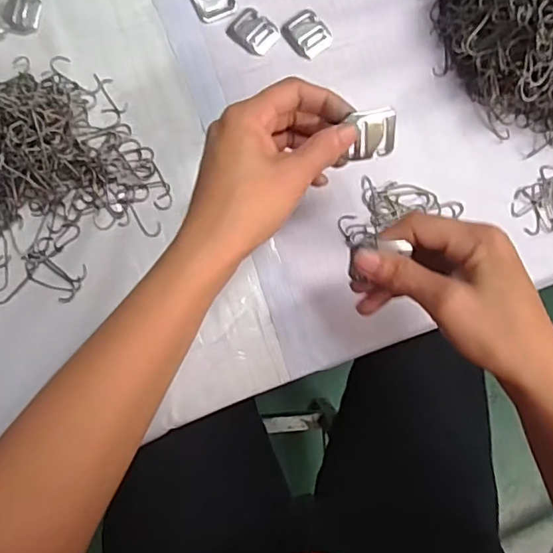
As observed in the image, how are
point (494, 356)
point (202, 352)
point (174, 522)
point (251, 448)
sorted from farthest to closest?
point (251, 448) → point (174, 522) → point (202, 352) → point (494, 356)

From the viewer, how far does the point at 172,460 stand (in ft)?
1.596

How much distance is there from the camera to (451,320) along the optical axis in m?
0.268

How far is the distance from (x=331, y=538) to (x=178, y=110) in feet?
1.315

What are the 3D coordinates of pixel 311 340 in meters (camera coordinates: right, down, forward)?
(0.026, 0.048, 0.398)

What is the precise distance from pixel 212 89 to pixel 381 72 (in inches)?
5.34

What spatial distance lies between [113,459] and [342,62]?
1.079ft

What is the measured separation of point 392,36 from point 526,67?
0.108 metres

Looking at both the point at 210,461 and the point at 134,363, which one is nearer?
the point at 134,363

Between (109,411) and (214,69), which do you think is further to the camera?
(214,69)

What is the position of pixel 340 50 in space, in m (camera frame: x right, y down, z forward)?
(0.052, -0.181, 0.416)

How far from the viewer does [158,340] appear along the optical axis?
278mm

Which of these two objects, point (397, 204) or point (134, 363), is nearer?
point (134, 363)

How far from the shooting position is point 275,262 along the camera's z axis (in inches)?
15.59

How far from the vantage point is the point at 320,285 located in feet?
1.308

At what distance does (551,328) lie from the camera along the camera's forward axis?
0.893ft

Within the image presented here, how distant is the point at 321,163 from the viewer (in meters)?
0.292

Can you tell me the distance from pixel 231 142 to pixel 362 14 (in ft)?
0.742

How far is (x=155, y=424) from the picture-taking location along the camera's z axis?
38.4cm

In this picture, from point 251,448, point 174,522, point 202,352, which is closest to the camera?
point 202,352

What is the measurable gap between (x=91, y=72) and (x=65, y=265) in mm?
149

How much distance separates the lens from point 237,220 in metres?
0.273

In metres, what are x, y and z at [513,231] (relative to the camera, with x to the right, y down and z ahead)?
(0.190, -0.036, 0.419)
